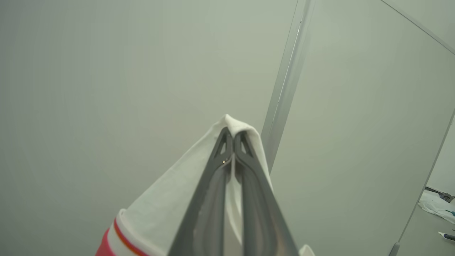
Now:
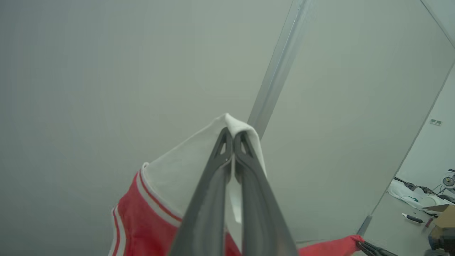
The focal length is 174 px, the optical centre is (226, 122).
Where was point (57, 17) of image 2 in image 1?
[69, 113]
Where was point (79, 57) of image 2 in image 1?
[90, 142]
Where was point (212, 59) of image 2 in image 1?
[209, 125]
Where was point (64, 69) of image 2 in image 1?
[78, 154]
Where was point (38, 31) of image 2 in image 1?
[55, 126]
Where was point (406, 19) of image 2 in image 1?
[400, 56]
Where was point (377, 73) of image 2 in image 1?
[377, 112]
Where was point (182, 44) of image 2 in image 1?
[180, 118]
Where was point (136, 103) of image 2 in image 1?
[142, 173]
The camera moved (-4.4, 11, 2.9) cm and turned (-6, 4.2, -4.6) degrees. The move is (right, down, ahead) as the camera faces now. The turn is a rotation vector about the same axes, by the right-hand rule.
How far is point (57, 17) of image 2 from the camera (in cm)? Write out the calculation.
In image 1: (69, 113)
Lens distortion: too large to triangulate
Depth ≈ 29.9 cm
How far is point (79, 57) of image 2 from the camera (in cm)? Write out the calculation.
In image 1: (90, 142)
Lens distortion: too large to triangulate
Depth ≈ 33.3 cm
